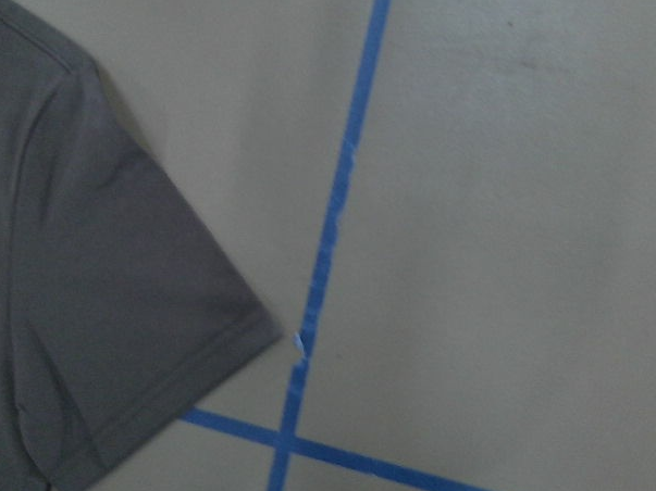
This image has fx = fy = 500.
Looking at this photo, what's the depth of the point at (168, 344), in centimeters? 31.1
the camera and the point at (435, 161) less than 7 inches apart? nope
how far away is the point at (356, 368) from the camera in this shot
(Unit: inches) 11.6
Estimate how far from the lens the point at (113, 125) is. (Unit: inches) 12.6
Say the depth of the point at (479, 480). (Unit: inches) 11.2
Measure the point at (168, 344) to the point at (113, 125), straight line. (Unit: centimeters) 14.4
